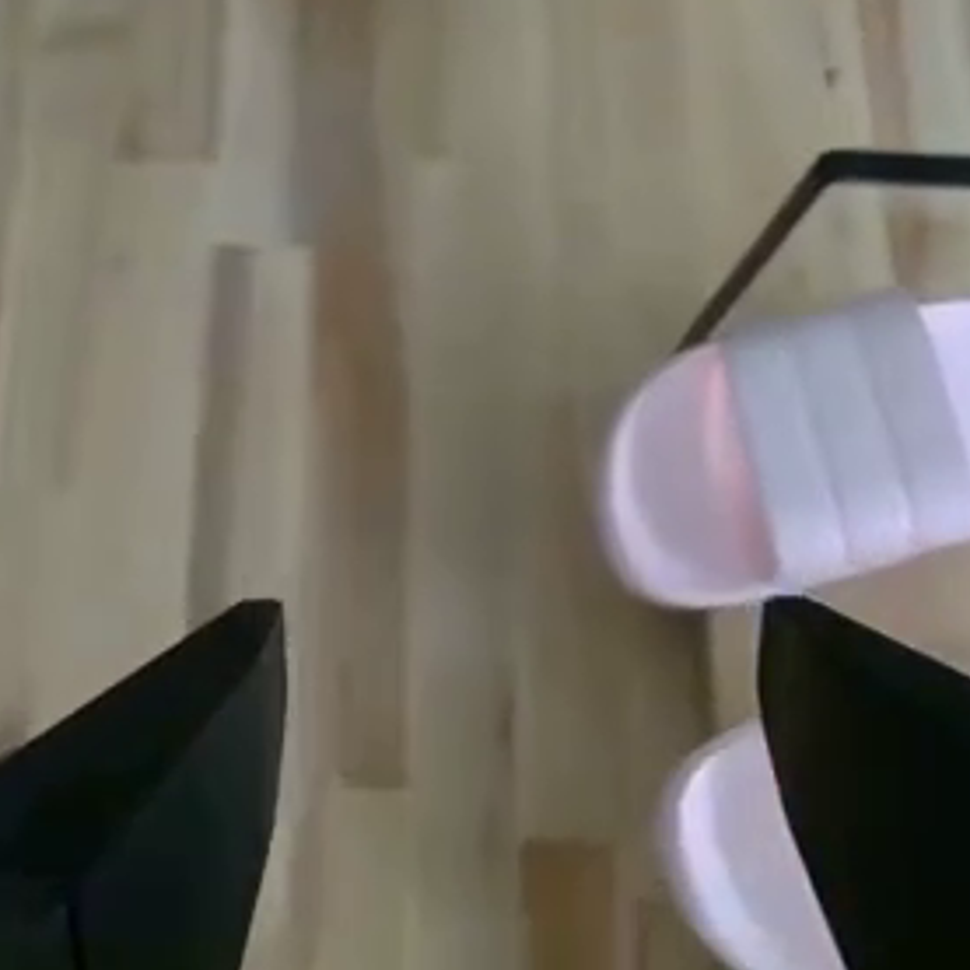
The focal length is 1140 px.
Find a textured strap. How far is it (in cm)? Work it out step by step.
Location: (849, 425)
Endpoints: (818, 316), (888, 561)
Apparent size = √((888 - 818)² + (561 - 316)²) = 255 px
True size ≈ 9.2 cm
Distance from the camera = focal length · true size / apparent size = 1140 · 9.2 / 255 = 41.1 cm
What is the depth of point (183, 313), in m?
0.491
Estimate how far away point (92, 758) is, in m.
0.072
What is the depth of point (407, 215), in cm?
51.5
